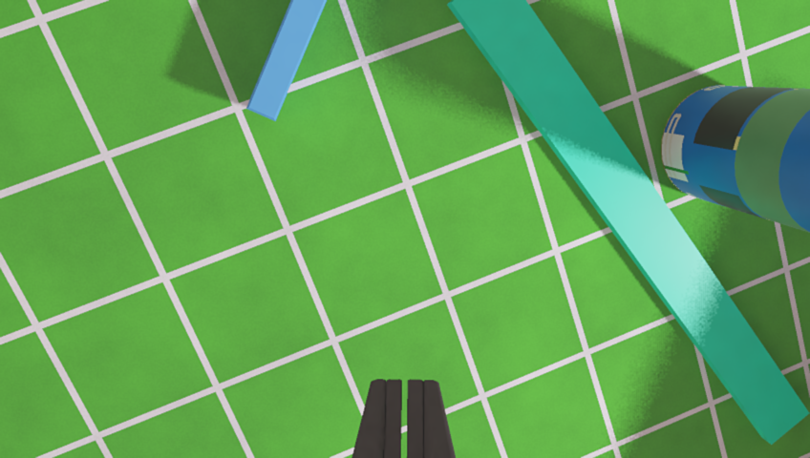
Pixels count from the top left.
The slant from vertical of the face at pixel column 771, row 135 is 0 degrees.
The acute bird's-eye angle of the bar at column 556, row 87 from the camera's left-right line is 51 degrees.
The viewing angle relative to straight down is 17 degrees.
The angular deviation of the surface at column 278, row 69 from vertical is 90 degrees.
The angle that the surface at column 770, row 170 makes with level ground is 90 degrees.
